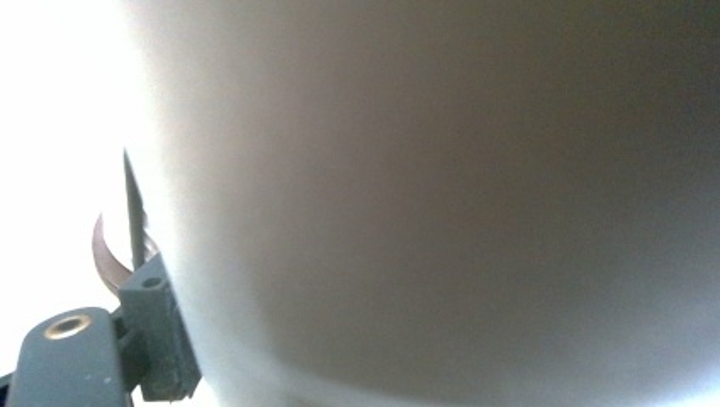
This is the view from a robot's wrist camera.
Of the surface at [82, 241] and the surface at [58, 39], which one is farther from the camera?
The surface at [58, 39]
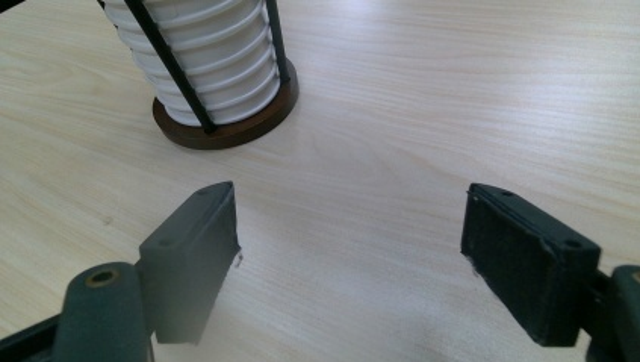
Of the surface at [595, 127] and the surface at [472, 91], which one is farther from the camera?
The surface at [472, 91]
